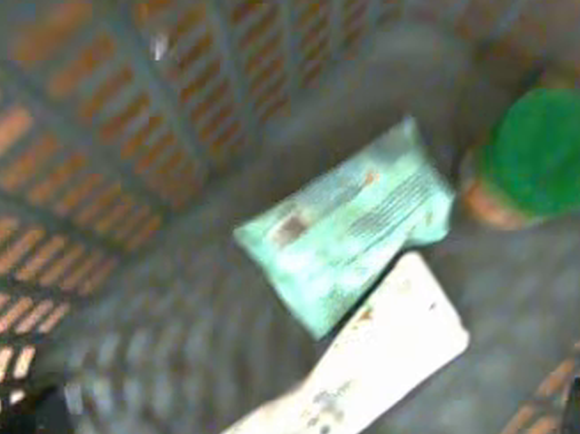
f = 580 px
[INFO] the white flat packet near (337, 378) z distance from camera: 32cm
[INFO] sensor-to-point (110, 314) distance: 35cm
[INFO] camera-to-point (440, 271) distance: 36cm
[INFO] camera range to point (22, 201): 22cm
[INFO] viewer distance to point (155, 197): 31cm
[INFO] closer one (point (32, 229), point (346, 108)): Point (32, 229)
